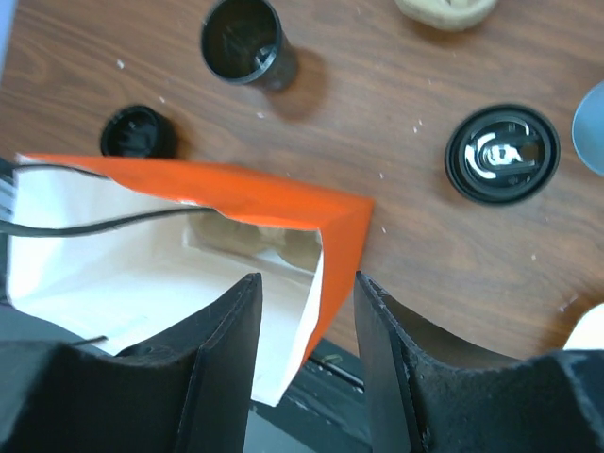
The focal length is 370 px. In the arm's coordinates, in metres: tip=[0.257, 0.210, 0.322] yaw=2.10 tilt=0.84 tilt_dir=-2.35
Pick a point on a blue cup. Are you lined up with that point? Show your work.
Blue cup: at (588, 123)
Where the gripper would land if lowered vertically: (382, 229)
Error right in the picture ≈ 0.202 m
Error up in the picture ≈ 0.110 m
Picture right, in the arm's axes = (cos(yaw), sin(yaw)) = (cos(2.10), sin(2.10)) = (-0.505, 0.863)
Picture up, in the arm's axes = (-sin(yaw), cos(yaw)) = (-0.863, -0.505)
Move = error right × picture right + error up × picture up = 0.202 × (-0.505, 0.863) + 0.110 × (-0.863, -0.505) = (-0.197, 0.119) m
Target = tip + move = (0.257, 0.210) + (-0.197, 0.119) = (0.060, 0.329) m
Length of the move = √((-0.197)² + 0.119²) = 0.230 m
Lined up (within 0.02 m)? 0.230 ≥ 0.02, so no
